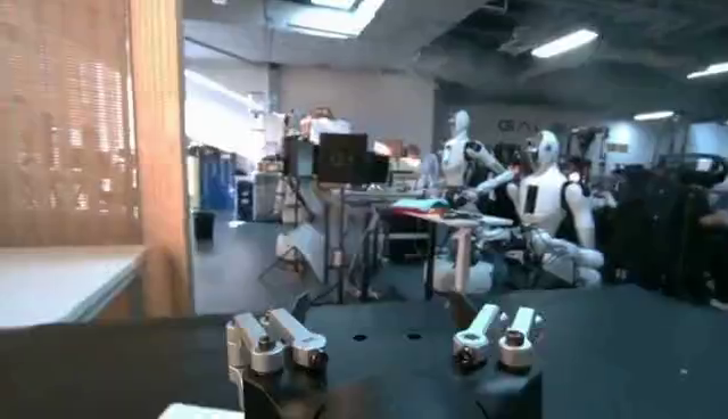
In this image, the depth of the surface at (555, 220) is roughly 2.089 m.
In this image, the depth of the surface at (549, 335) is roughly 0.595 m.
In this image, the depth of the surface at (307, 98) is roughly 7.353 m.
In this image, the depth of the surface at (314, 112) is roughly 7.407 m.
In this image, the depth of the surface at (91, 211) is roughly 1.253 m.
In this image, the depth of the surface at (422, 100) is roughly 7.664 m.
